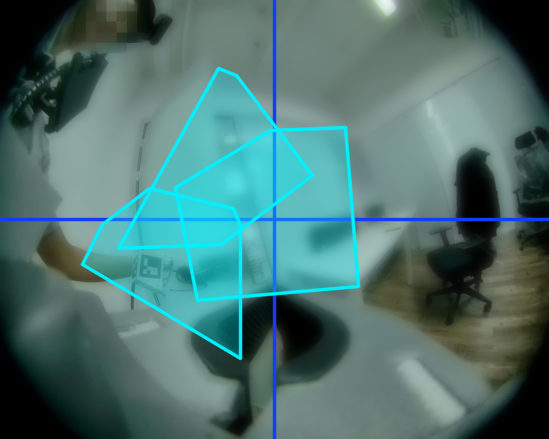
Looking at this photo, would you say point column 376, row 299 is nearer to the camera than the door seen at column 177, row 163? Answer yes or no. No
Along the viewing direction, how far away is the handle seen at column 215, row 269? 34.3 cm
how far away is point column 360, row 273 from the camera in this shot 51.5 cm
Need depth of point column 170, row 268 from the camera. 27.2 cm
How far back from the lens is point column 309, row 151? 140.7 cm
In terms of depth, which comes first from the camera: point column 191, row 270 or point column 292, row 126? Point column 191, row 270
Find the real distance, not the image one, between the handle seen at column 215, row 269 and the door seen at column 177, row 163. 93.5 cm
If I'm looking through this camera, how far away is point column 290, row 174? 122.3 cm
